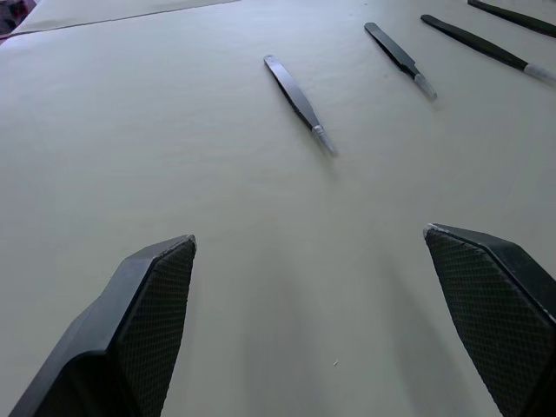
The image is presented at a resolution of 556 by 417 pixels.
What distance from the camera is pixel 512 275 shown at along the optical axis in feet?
0.21

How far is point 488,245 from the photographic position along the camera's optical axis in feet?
0.24

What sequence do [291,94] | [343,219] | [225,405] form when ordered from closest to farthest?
[225,405] < [343,219] < [291,94]

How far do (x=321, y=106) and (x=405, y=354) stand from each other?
13.5 cm

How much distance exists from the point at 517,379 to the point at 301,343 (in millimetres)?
63

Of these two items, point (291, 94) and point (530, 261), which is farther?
point (291, 94)

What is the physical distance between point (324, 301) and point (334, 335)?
0.040 ft

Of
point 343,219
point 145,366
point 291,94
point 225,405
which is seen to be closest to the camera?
point 145,366

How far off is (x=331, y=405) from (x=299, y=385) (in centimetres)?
1.1

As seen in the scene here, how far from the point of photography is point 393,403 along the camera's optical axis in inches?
3.86

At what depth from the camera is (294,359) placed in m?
0.11

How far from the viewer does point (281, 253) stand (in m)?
0.13

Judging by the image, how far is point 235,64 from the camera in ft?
0.74

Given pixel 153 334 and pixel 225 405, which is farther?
pixel 225 405

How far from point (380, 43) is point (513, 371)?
0.727 feet

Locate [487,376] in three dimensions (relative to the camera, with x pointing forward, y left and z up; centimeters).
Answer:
(7.2, -4.5, -3.7)

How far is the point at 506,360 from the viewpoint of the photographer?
66mm

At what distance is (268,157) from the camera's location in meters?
0.17

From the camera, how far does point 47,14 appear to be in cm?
30.5

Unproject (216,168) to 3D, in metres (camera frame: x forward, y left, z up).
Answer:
(0.166, 0.030, 0.018)

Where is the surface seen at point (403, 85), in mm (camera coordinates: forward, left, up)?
(200, -74, 71)

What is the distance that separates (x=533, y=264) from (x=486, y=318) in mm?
15

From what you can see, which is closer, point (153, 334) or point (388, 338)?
point (153, 334)
